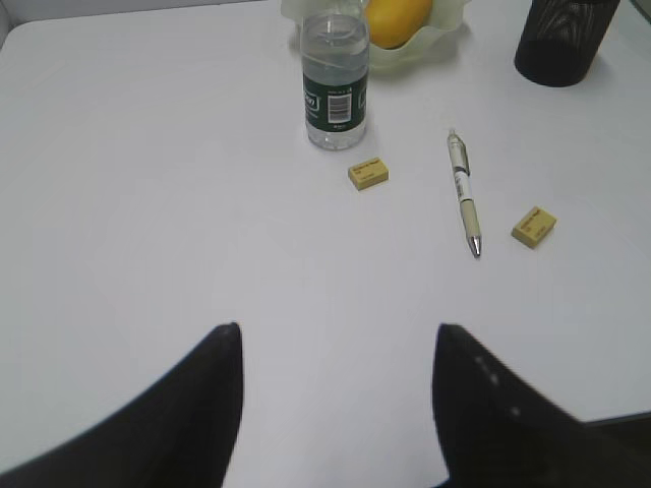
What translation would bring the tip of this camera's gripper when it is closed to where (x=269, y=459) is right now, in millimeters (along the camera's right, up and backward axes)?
(-38, -115, -196)

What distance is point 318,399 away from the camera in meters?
0.338

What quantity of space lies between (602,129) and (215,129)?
38.3cm

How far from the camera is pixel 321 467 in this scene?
313 millimetres

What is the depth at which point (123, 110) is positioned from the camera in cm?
53.0

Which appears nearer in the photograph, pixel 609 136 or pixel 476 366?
pixel 476 366

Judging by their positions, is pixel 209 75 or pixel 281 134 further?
pixel 209 75

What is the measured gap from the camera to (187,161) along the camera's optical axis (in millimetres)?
481

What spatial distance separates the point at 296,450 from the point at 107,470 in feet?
0.913

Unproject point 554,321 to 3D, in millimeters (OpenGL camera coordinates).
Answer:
(168, -71, -370)

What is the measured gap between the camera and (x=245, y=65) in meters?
0.574

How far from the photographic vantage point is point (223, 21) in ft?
2.072

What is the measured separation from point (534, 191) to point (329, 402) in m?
0.260

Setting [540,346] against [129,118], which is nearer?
[540,346]

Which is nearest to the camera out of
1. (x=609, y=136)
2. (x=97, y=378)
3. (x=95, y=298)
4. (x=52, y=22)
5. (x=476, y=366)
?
(x=476, y=366)

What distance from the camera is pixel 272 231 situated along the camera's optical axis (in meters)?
0.426

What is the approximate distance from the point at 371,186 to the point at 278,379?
193 millimetres

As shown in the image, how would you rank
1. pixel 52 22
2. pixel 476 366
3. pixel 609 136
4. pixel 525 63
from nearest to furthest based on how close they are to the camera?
1. pixel 476 366
2. pixel 609 136
3. pixel 525 63
4. pixel 52 22

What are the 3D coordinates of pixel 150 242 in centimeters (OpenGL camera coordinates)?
(-14.8, -1.4, -42.2)

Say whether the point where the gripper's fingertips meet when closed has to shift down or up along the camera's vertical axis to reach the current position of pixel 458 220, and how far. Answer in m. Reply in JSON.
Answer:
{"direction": "up", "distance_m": 0.036}

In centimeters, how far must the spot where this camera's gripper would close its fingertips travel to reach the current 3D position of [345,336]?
25.0

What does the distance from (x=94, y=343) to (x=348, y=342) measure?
18.5cm

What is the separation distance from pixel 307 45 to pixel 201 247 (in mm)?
188

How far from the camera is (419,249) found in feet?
1.348

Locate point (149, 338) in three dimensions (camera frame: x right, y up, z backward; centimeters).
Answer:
(-12.9, -8.3, -36.8)

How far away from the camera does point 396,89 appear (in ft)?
1.769

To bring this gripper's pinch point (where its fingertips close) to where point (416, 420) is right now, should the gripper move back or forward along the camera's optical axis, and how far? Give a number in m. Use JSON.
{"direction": "forward", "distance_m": 0.208}
